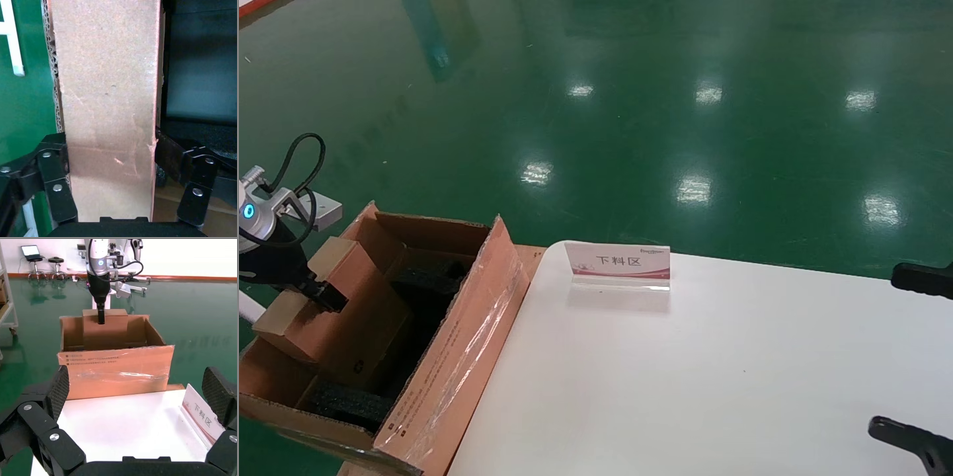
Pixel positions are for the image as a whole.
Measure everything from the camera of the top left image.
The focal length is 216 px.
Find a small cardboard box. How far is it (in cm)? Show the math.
Location: (107, 98)
Edges: (63, 110), (155, 110)
Span in the image = 155 - 63 = 92 px
Physical span ~ 5.5 cm
Depth = focal length * physical span / span in the image = 216 * 5.5 / 92 = 12.9 cm
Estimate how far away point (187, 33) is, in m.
0.346
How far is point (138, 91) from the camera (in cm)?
11.9
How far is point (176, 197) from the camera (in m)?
0.353
